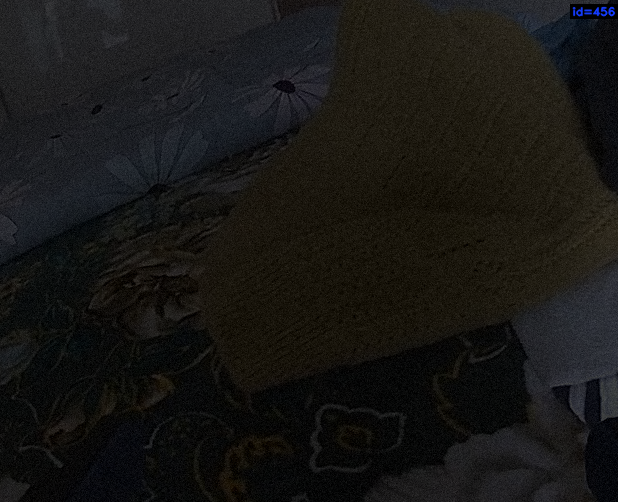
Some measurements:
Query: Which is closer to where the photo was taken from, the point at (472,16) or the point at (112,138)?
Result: the point at (472,16)
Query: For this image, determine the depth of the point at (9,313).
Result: 0.494 metres
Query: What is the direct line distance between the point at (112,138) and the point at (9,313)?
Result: 0.324 metres
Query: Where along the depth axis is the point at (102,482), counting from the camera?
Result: 0.093 metres
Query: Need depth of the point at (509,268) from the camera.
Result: 0.250 metres
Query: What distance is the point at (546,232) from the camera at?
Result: 0.240 metres
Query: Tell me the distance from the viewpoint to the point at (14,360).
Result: 0.415 metres
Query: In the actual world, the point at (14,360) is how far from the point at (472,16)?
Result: 0.460 metres
